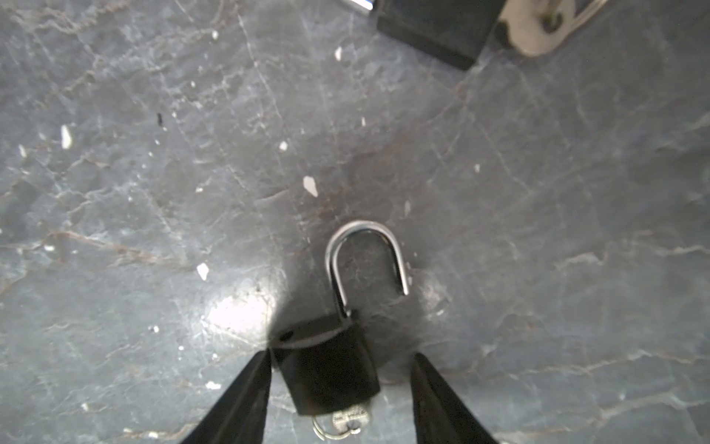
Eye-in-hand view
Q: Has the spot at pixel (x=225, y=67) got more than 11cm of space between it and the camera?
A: No
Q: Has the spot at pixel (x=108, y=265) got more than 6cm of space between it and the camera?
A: Yes
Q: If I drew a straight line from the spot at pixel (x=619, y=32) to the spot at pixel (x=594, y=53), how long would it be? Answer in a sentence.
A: The direct distance between the spot at pixel (x=619, y=32) and the spot at pixel (x=594, y=53) works out to 0.7cm.
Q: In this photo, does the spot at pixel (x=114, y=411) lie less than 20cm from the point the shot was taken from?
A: Yes
